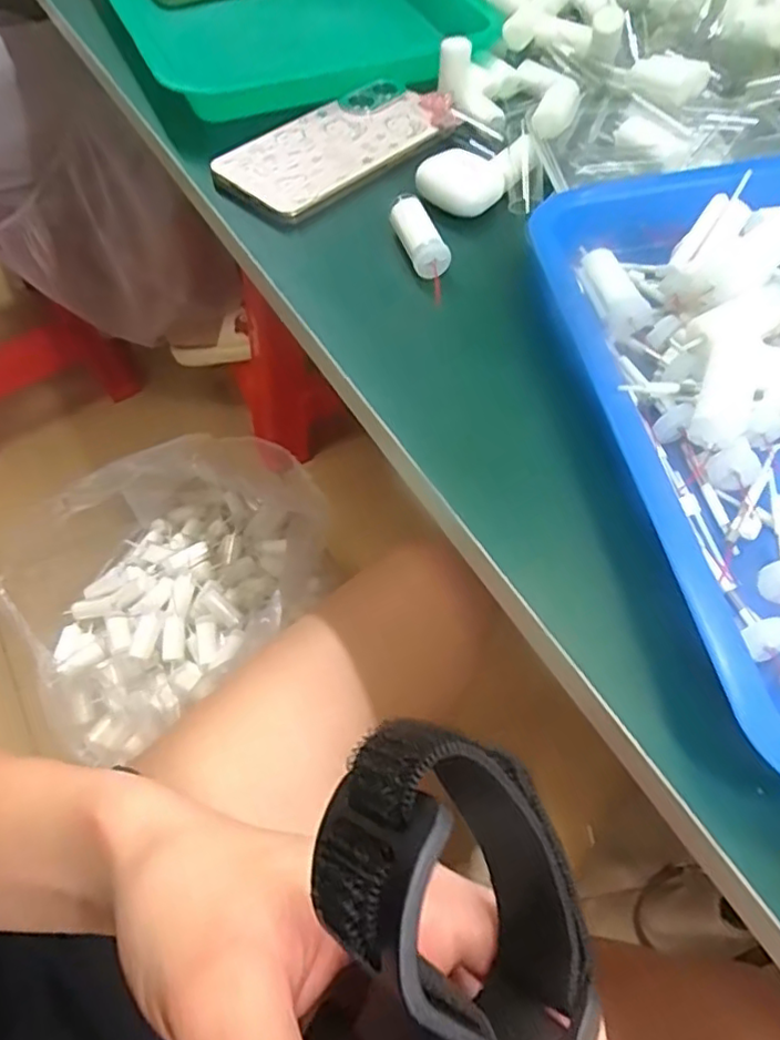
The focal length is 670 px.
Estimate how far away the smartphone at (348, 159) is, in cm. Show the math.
Edge pixels: (237, 198), (444, 96)
True size across the view ≈ 15.2 cm
Apparent size = √((444 - 237)² + (198 - 96)²) = 231 px
Depth = focal length · true size / apparent size = 670 · 15.2 / 231 = 44.1 cm
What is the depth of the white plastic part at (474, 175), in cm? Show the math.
Edge pixels: (415, 182), (538, 160)
True size across the view ≈ 7.7 cm
Apparent size = √((538 - 415)² + (182 - 160)²) = 125 px
Depth = focal length · true size / apparent size = 670 · 7.7 / 125 = 41.3 cm
